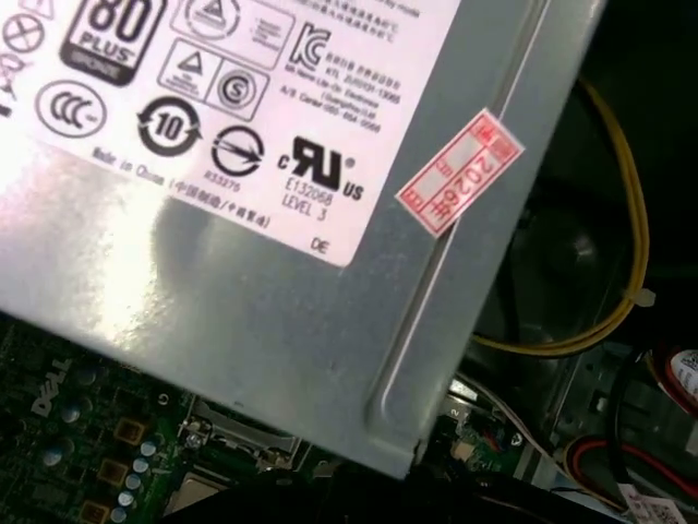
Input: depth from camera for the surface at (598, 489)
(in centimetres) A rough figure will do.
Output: about 17 cm
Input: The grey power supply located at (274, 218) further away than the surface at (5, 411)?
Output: nope
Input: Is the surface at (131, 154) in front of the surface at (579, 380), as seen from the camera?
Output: yep
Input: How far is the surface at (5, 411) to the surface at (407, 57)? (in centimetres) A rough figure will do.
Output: about 22 cm
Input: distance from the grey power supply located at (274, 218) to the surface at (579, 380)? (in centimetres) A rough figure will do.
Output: about 20 cm
